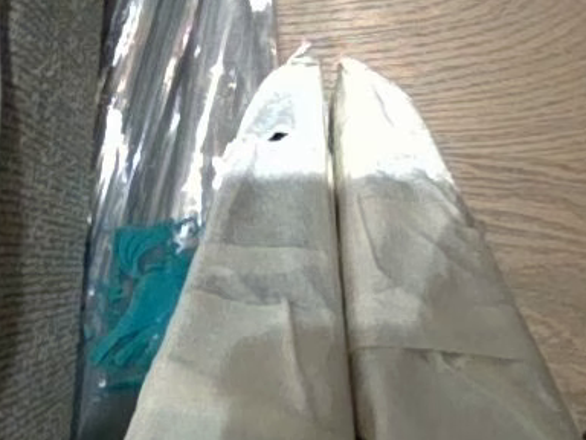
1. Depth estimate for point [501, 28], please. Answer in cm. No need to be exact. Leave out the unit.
67
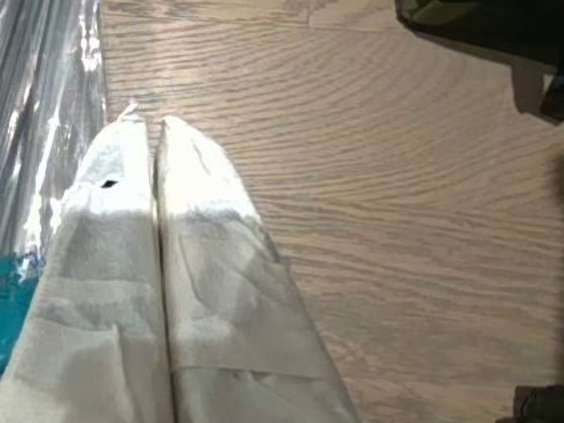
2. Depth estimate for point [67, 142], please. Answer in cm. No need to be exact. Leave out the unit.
61
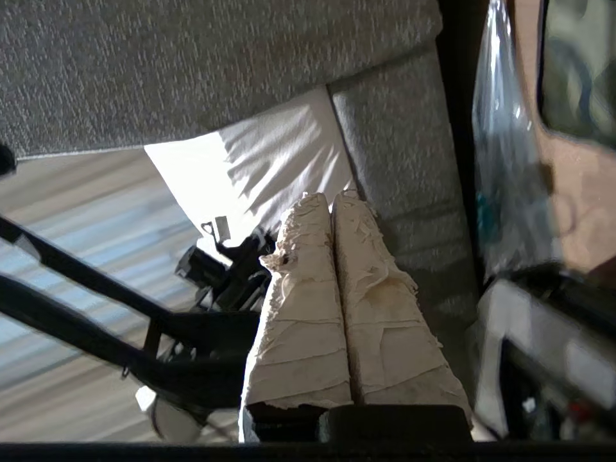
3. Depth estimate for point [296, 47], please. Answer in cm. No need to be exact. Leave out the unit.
68
